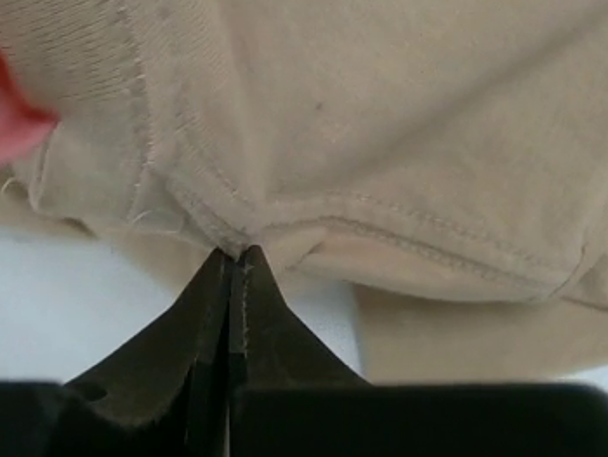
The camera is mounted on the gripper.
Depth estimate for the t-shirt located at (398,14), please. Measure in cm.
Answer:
17.8 centimetres
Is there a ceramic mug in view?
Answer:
No, there is not.
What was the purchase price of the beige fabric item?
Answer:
The photo cannot show that.
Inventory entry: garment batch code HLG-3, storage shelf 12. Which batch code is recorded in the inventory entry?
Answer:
The recorded batch code is HLG-3.
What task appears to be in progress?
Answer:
Gripping or handling fabric.
